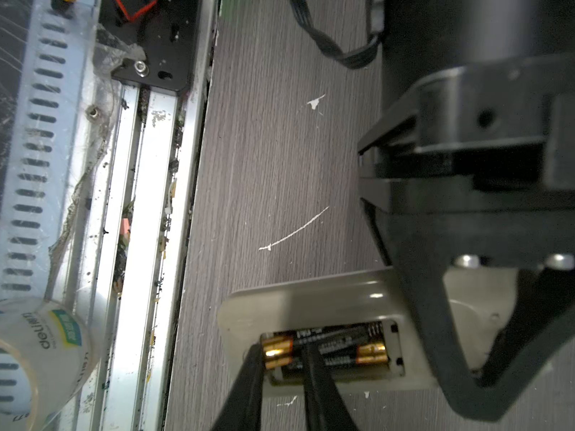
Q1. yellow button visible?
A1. No.

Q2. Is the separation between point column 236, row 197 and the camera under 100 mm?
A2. No.

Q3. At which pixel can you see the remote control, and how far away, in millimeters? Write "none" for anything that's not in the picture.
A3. column 311, row 302, 99 mm

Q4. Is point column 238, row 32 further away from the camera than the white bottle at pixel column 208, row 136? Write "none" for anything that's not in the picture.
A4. none

